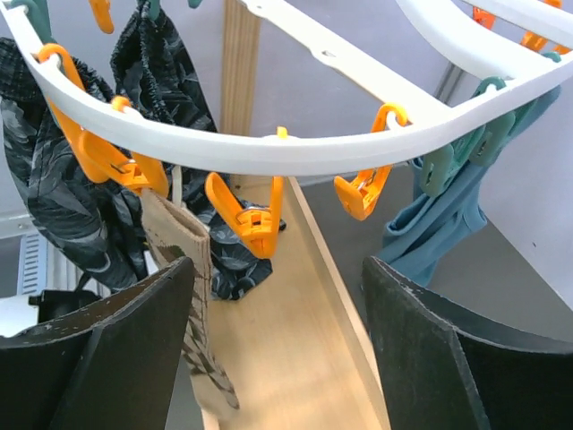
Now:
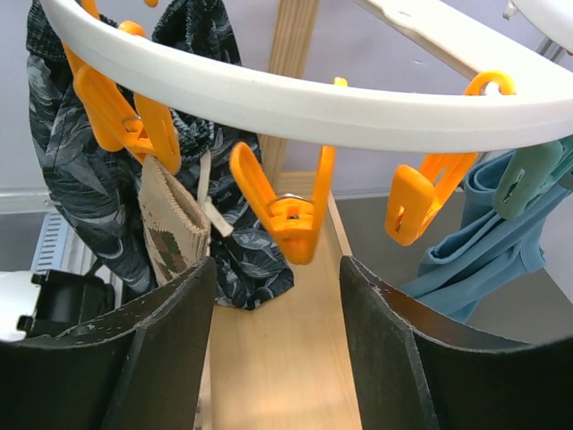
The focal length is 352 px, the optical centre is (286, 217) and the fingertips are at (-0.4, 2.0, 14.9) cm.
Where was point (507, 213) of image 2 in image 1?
[432, 192]
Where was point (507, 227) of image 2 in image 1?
[447, 197]
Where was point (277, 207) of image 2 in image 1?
[243, 217]
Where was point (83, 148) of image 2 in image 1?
[62, 175]
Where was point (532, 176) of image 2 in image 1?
[440, 167]
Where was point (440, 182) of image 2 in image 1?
[376, 174]
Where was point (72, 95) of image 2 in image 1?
[46, 130]
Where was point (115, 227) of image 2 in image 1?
[101, 243]
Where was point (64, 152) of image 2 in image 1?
[46, 183]
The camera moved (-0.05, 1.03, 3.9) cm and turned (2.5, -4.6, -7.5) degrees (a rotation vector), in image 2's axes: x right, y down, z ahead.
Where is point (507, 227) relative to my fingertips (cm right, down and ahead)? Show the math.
In image 1: (447, 197)
Lens distortion: small
With the camera's turn undone = (447, 197) rotated by (-2.5, 4.6, 7.5) degrees = (483, 236)
Parallax in x = 483 - 507 = -24 px
Pixels from centre = 483 - 286 = 197 px
Depth = (focal length × move right - pixels from centre × move ahead) / parallax = (352 × (-0.05) - 197 × 3.9) / (-24) = (-17.6 - 768.3) / (-24) = -785.9 / (-24) = 32.7 cm
Right of the camera ≈ 20.7 cm
Down from the camera ≈ 0.9 cm
Offset = (right, down, depth) - fingertips = (20.7, 0.9, 32.7) - (-0.4, 2.0, 14.9) = (21.1, -1.1, 17.8) cm
Between the fingers? no
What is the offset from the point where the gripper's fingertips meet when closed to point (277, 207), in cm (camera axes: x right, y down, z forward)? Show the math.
In image 1: (243, 217)
Lens distortion: small
With the camera's turn undone = (243, 217) rotated by (-2.5, 4.6, 7.5) degrees = (271, 229)
Parallax in y = 229 - 207 = 22 px
Pixels from centre = 229 - 217 = 12 px
Depth = (focal length × move down - pixels from centre × move ahead) / parallax = (352 × 1.03 - 12 × 3.9) / 22 = (362.56 - 46.8) / 22 = 315.76 / 22 = 14.4 cm
Right of the camera = (x - centre x) × depth / focal length = (277 - 286) × 14.4 / 352 = -0.4 cm
Down from the camera = (y - centre y) × depth / focal length = (207 - 217) × 14.4 / 352 = -0.4 cm
Offset = (right, down, depth) - fingertips = (-0.4, -0.4, 14.4) - (-0.4, 2.0, 14.9) = (0.0, -2.4, -0.5) cm
Between the fingers? no
